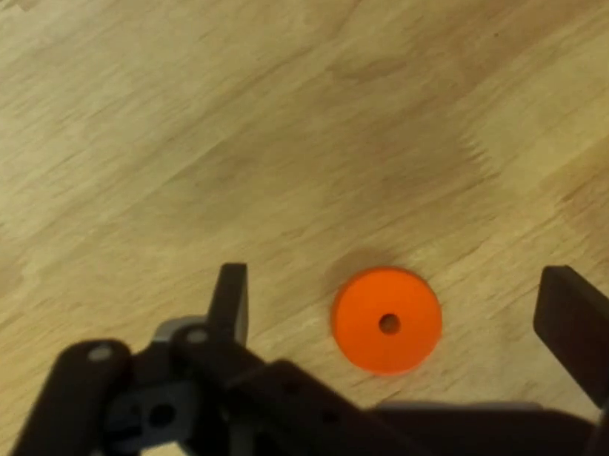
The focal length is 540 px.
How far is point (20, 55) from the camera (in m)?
0.192
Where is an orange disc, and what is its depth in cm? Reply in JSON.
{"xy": [387, 314], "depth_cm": 18.5}
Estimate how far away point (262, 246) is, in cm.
19.3
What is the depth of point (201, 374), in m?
0.104
